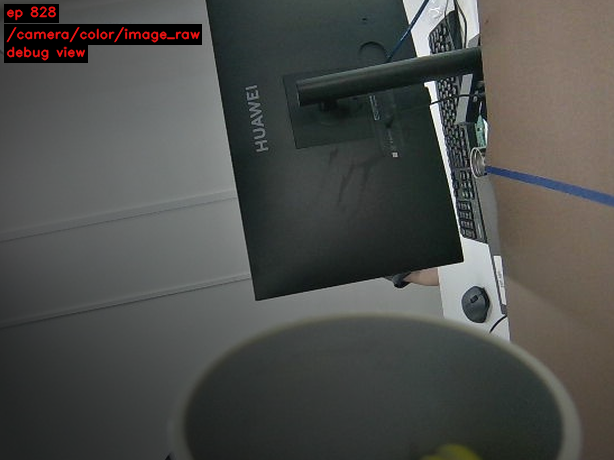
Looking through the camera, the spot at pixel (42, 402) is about 8.8 feet away.
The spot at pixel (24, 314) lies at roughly 8.6 feet from the camera.
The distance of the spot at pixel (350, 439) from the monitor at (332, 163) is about 2.1 feet.
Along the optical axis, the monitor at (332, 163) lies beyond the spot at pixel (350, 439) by 2.0 feet.
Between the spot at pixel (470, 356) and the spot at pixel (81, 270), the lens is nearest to the spot at pixel (470, 356).
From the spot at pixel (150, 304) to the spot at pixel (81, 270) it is 1.2 feet.
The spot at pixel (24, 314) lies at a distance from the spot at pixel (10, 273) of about 0.7 feet.
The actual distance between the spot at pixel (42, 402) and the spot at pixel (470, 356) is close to 9.9 feet.
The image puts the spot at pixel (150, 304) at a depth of 8.7 feet.
